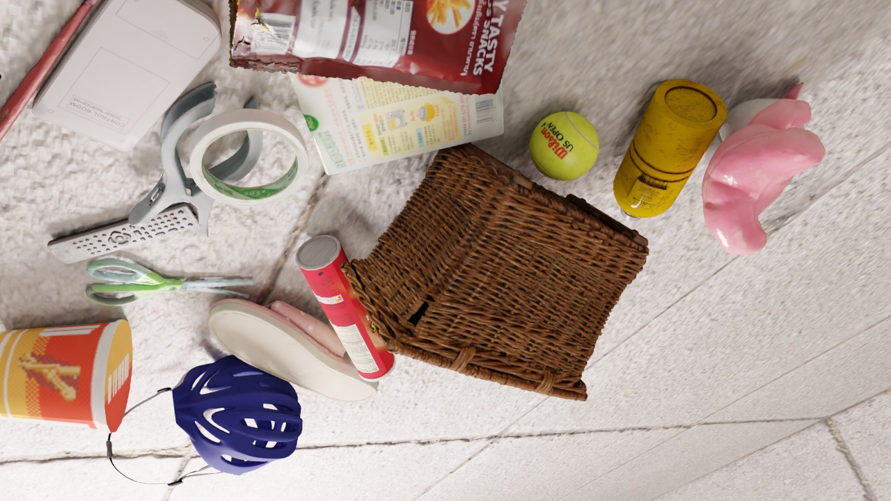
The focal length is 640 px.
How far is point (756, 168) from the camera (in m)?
0.579
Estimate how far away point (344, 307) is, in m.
0.722
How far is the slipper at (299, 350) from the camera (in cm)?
82.1
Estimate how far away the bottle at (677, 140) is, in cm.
66.5
